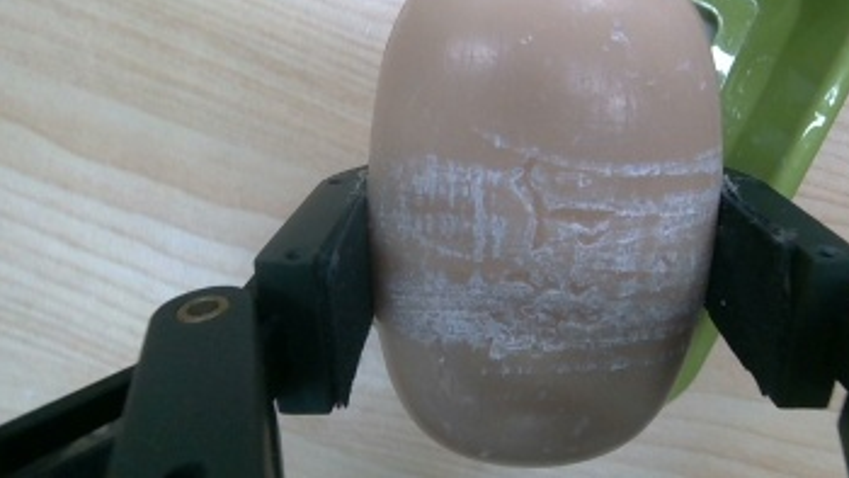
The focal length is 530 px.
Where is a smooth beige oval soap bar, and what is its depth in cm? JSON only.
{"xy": [544, 175], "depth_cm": 6.6}
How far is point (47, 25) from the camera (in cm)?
14.6
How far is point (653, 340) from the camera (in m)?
0.077
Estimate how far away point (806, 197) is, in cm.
15.8
